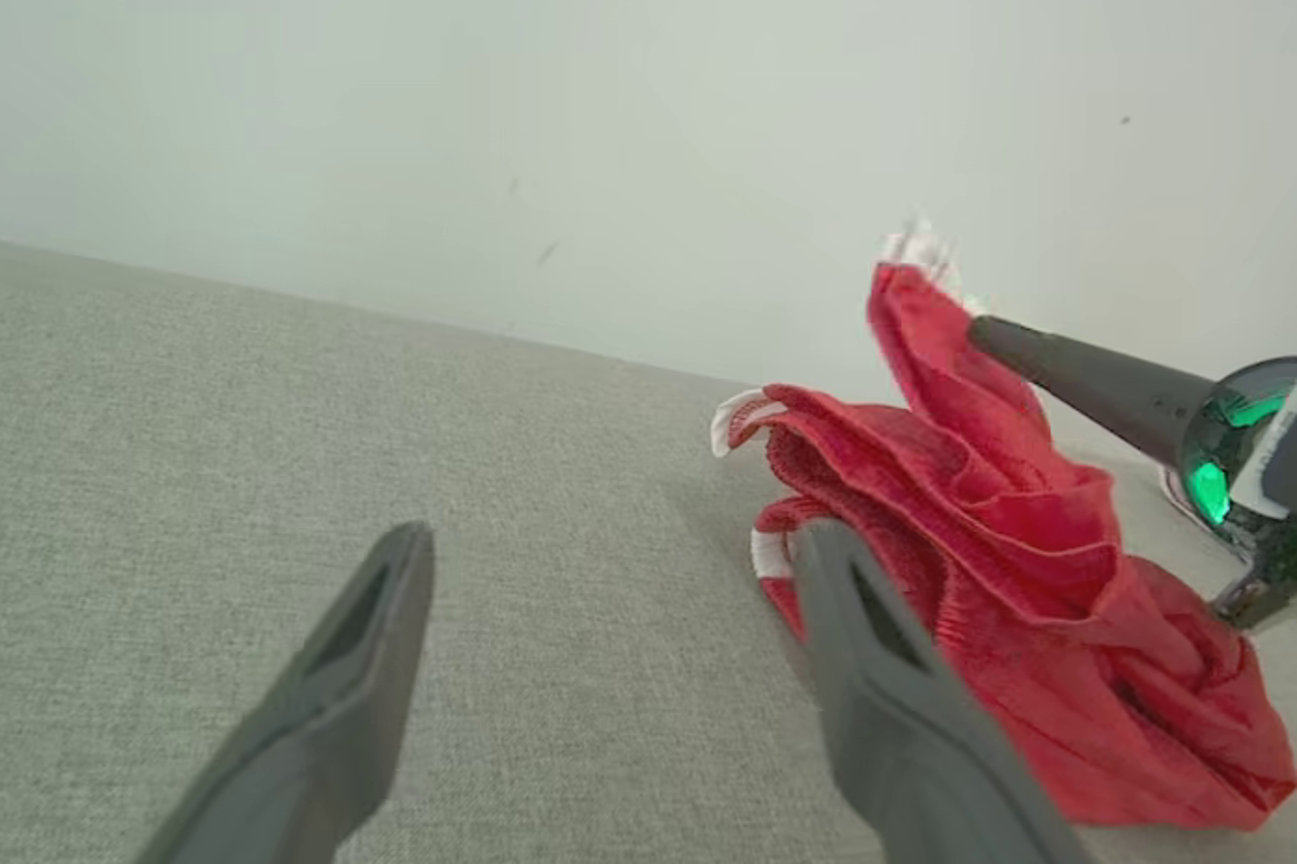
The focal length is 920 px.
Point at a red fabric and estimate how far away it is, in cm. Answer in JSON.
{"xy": [1113, 676], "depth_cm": 23.3}
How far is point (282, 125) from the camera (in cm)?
49.0
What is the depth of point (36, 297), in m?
0.312
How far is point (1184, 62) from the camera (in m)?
0.591
